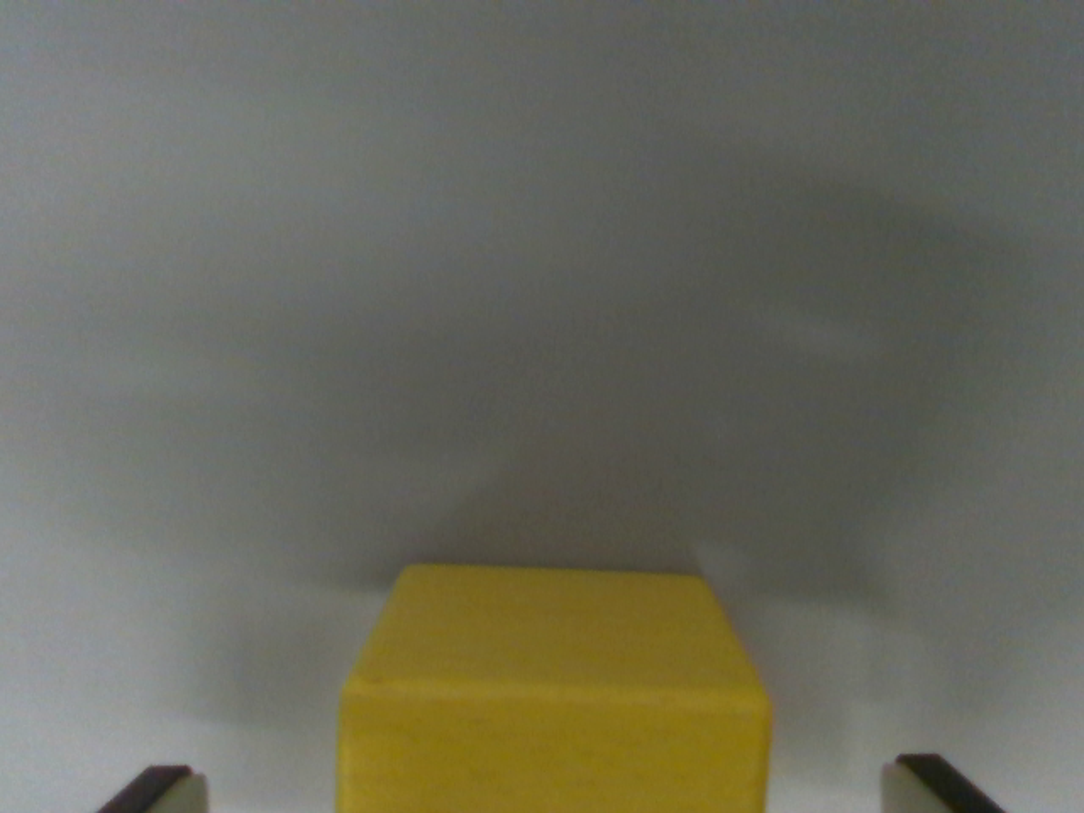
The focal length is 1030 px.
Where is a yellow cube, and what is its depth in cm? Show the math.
Location: (510, 690)
Edge pixels: (344, 689), (761, 689)
Apparent size = 761 − 344 = 417 px
Physical size ≈ 4.3 cm
Depth = focal length × physical size ÷ apparent size = 1030 × 4.3 ÷ 417 = 10.6 cm
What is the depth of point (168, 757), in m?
0.149
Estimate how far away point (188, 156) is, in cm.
13.3
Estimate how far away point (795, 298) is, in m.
0.137
